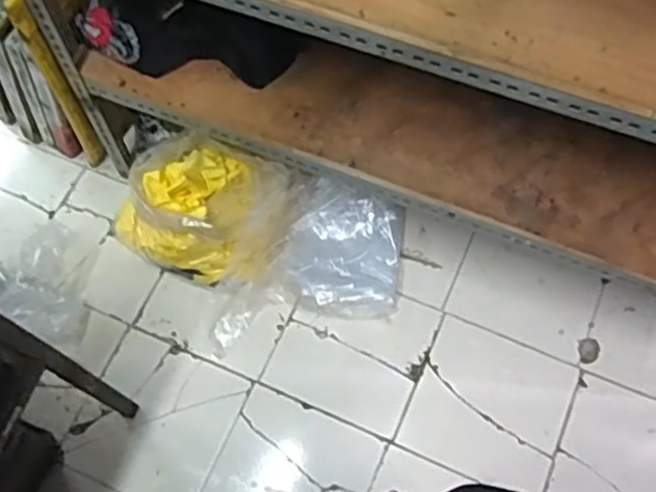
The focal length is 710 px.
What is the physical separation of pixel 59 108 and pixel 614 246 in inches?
43.41

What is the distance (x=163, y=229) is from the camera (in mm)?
1411

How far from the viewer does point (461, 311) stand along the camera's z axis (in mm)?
1514

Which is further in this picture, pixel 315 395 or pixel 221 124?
pixel 315 395

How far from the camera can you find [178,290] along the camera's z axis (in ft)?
5.107

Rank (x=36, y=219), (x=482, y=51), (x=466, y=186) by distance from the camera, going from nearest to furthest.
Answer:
(x=482, y=51)
(x=466, y=186)
(x=36, y=219)

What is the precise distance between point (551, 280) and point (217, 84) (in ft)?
2.643

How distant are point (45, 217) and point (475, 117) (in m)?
1.020

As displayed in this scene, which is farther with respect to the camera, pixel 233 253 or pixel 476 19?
pixel 233 253

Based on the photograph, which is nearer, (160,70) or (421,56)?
(421,56)

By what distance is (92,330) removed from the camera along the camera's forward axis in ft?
5.080

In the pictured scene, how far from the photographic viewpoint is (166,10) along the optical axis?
1.252 m

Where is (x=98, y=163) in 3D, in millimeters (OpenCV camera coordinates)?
(-542, -195, 1697)

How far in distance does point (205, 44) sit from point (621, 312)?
100.7 cm

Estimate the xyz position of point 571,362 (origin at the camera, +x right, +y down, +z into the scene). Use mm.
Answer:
(507, 244, 1471)

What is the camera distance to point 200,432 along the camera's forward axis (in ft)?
4.784

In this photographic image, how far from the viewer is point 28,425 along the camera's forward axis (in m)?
1.417

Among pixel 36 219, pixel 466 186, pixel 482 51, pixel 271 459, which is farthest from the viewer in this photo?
pixel 36 219

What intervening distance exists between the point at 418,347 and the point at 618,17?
0.819m

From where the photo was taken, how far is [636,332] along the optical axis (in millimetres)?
1493

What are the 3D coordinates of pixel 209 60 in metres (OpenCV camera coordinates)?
(-0.210, -0.330, 1.275)

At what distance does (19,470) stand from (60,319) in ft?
1.018

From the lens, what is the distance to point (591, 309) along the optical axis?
1.503 meters
